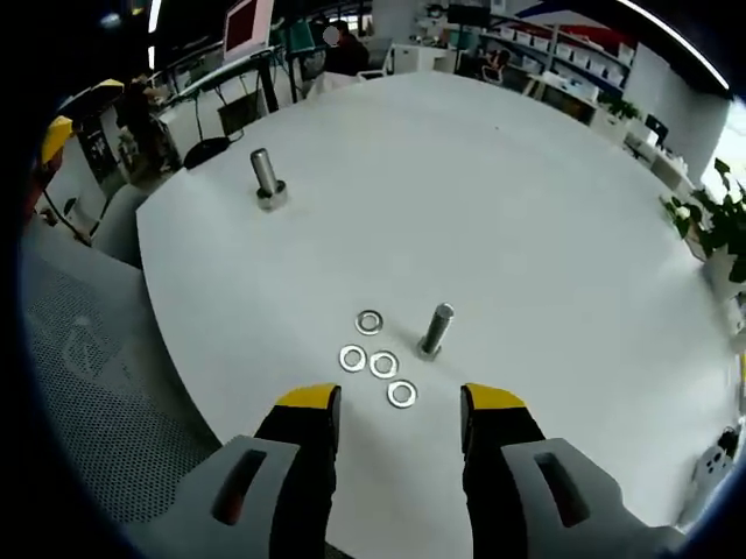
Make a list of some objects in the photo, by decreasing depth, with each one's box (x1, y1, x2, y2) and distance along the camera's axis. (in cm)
- silver metal bolt: [251, 148, 279, 197]; 22.0 cm
- silver metal bolt: [417, 303, 455, 361]; 14.5 cm

